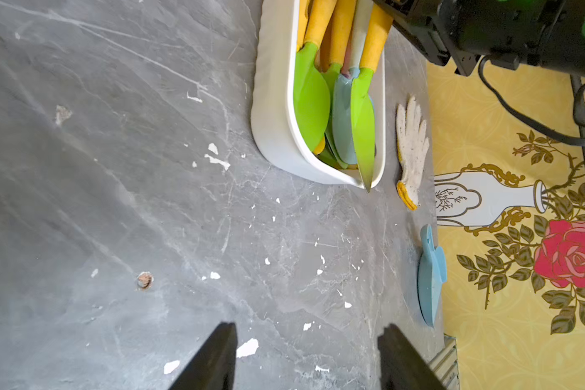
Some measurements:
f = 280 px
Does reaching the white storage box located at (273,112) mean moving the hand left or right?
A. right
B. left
B
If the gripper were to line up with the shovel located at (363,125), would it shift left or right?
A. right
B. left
A
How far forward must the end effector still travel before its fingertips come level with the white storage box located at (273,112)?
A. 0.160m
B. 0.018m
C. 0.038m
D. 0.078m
A
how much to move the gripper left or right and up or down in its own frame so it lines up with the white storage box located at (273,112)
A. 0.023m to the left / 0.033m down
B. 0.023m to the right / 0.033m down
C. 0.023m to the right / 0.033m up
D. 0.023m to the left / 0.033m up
D
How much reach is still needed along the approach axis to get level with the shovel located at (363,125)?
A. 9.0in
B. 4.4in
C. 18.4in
A
